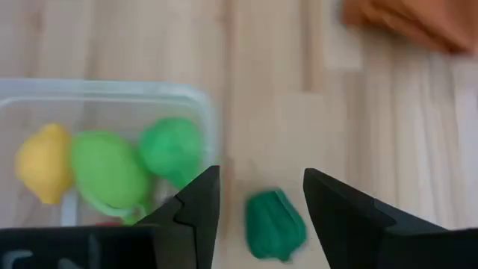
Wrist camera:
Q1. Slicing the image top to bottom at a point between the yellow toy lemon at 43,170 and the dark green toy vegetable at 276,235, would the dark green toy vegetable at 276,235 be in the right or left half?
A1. Right.

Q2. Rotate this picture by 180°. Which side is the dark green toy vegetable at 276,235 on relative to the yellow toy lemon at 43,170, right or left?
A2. Left.

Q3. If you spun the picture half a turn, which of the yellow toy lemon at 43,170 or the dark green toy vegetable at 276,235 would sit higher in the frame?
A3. The dark green toy vegetable.

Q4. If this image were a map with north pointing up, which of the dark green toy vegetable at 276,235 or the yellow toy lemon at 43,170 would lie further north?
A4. The yellow toy lemon.

